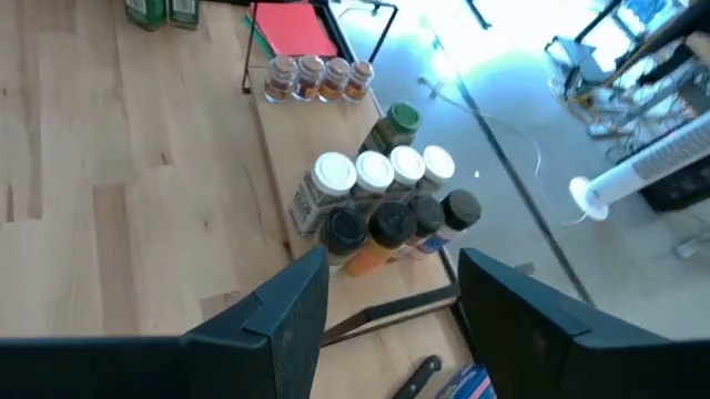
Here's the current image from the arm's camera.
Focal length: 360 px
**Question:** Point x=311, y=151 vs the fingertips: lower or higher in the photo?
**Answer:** Higher.

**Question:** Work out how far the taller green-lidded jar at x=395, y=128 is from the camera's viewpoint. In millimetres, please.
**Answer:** Around 448 mm.

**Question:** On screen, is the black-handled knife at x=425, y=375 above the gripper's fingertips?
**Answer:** No.

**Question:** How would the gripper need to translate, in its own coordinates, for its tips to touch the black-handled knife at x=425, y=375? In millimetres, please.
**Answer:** 68 mm to the right / 303 mm down / 244 mm forward.

